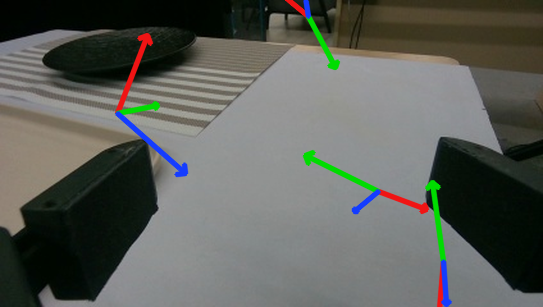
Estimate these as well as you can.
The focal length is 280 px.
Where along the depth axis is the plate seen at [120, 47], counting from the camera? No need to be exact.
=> 0.44 m from the camera.
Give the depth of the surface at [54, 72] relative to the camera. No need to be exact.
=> Approximately 0.39 m.
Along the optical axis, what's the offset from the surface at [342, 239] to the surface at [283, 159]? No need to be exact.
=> It's 0.06 m deeper.
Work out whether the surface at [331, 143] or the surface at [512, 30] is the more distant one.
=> The more distant is the surface at [512, 30].
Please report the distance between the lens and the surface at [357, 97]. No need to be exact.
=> It's roughly 0.30 m from the lens.
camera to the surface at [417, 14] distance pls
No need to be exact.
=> Maybe 1.29 m.
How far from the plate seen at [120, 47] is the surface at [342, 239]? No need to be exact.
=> That's roughly 0.46 m.
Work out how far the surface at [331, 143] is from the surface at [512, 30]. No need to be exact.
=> I get 1.48 m.
